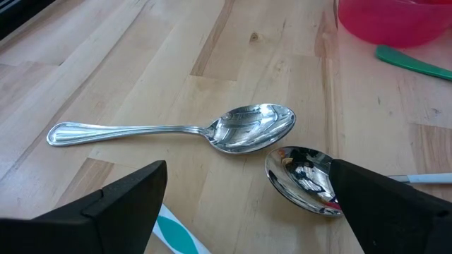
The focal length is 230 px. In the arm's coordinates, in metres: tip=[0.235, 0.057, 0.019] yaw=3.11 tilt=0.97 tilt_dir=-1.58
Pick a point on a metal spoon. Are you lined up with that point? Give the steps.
Metal spoon: at (255, 124)
Going straight down, the gripper lands at: (247, 196)
Gap right in the picture ≈ 0.008 m
Gap up in the picture ≈ 0.042 m
Picture right, in the arm's axes = (cos(yaw), sin(yaw)) = (cos(3.11), sin(3.11)) = (-1.000, 0.032)
Picture up, in the arm's axes = (-sin(yaw), cos(yaw)) = (-0.032, -1.000)
Move = gap right × picture right + gap up × picture up = 0.008 × (-1.000, 0.032) + 0.042 × (-0.032, -1.000) = (-0.009, -0.042) m
Goal = tip + move = (0.235, 0.057) + (-0.009, -0.042) = (0.226, 0.015) m
Distance to move = √((-0.009)² + (-0.042)²) = 0.043 m
Lined up (within 0.02 m)? 0.043 ≥ 0.02, so no
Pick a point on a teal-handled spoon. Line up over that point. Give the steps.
Teal-handled spoon: at (388, 55)
Going straight down, the gripper lands at: (247, 196)
Gap right in the picture ≈ 0.135 m
Gap up in the picture ≈ 0.126 m
Picture right, in the arm's axes = (cos(yaw), sin(yaw)) = (cos(3.11), sin(3.11)) = (-1.000, 0.032)
Picture up, in the arm's axes = (-sin(yaw), cos(yaw)) = (-0.032, -1.000)
Move = gap right × picture right + gap up × picture up = 0.135 × (-1.000, 0.032) + 0.126 × (-0.032, -1.000) = (-0.139, -0.122) m
Goal = tip + move = (0.235, 0.057) + (-0.139, -0.122) = (0.096, -0.065) m
Distance to move = √((-0.139)² + (-0.122)²) = 0.185 m
Already lined up (within 0.02 m)? 0.185 ≥ 0.02, so no
